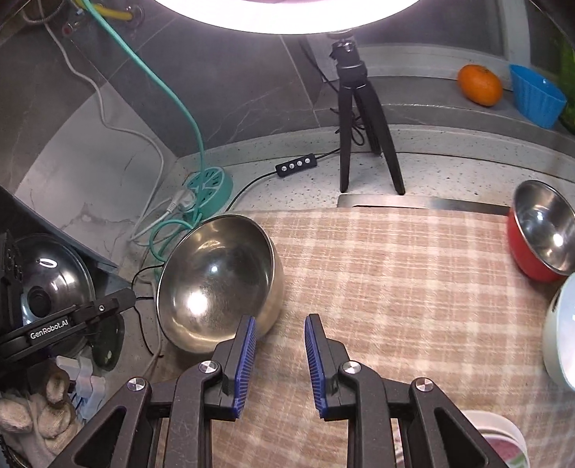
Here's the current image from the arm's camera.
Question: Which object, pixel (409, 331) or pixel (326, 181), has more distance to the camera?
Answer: pixel (326, 181)

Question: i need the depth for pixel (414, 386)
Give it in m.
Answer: 0.059

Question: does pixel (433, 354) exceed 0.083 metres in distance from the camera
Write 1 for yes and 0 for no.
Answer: 1

